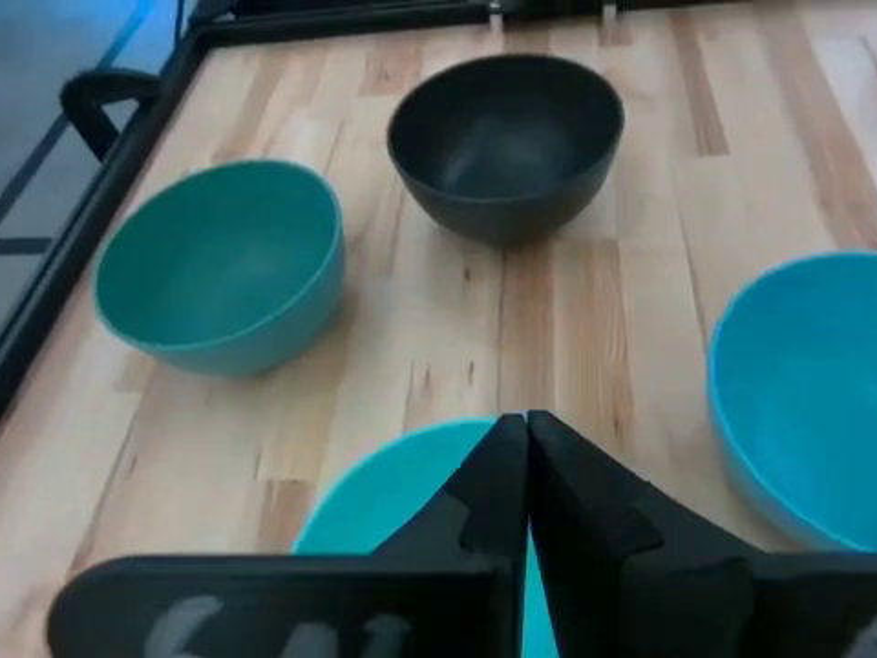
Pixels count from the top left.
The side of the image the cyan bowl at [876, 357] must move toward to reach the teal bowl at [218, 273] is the left.
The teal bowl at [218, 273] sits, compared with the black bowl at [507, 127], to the left in the photo.
